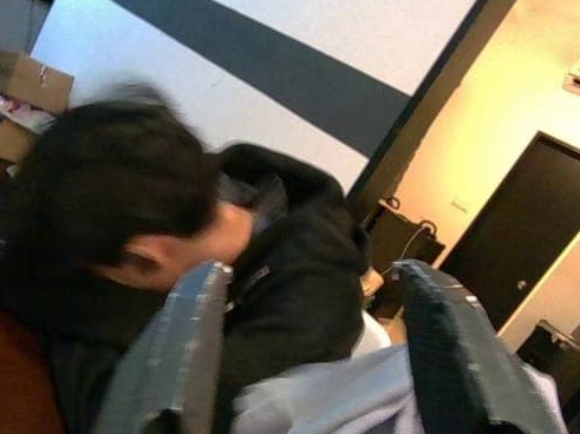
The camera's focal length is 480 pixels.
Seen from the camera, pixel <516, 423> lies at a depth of 6.6 cm.
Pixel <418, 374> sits 9.4 cm from the camera.
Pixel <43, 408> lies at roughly 41.0 cm from the camera.
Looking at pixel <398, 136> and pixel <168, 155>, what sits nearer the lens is pixel <168, 155>.
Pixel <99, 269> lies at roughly 49.5 cm from the camera.
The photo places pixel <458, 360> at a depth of 7.7 cm.
